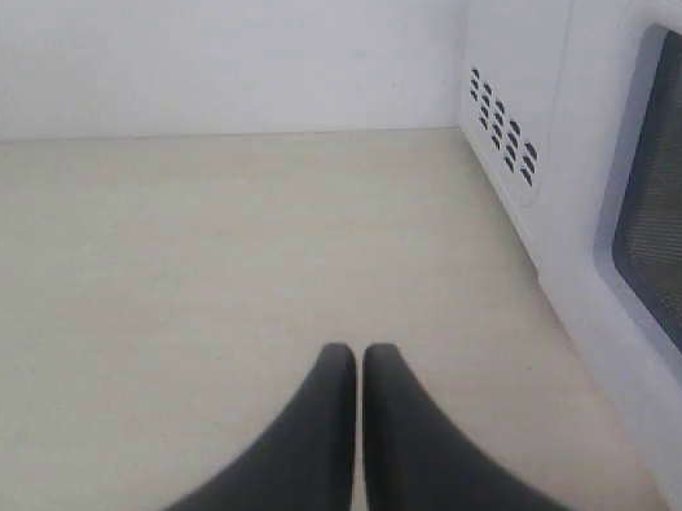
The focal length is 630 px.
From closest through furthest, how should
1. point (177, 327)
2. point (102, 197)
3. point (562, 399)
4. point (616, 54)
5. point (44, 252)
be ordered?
point (616, 54), point (562, 399), point (177, 327), point (44, 252), point (102, 197)

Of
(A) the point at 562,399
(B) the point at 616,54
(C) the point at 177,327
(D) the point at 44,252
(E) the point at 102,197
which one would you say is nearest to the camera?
(B) the point at 616,54

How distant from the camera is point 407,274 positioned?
455 millimetres

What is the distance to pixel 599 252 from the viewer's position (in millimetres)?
340

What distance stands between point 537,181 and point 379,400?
0.354 m

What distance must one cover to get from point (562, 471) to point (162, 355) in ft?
0.780

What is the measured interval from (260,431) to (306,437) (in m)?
0.274

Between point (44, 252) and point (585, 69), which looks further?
point (44, 252)

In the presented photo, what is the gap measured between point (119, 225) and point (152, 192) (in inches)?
2.27

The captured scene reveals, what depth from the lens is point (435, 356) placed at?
15.18 inches

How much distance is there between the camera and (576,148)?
1.142ft

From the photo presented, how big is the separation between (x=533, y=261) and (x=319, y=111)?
30.5 centimetres

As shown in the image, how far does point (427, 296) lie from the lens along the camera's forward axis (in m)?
0.433

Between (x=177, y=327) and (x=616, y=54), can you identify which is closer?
(x=616, y=54)

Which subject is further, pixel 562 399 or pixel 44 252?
pixel 44 252

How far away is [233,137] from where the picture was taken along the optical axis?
664 millimetres

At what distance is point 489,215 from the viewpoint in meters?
0.518

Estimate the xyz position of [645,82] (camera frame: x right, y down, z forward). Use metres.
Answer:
(0.133, -0.076, 0.275)

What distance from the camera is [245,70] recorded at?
62.3 centimetres

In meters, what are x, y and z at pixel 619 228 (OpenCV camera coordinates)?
(0.142, -0.014, 0.323)

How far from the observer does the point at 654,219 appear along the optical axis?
0.937 ft

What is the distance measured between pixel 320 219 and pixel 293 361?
166 millimetres

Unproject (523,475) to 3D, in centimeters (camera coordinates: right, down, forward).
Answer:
(9.0, 10.8, 31.4)
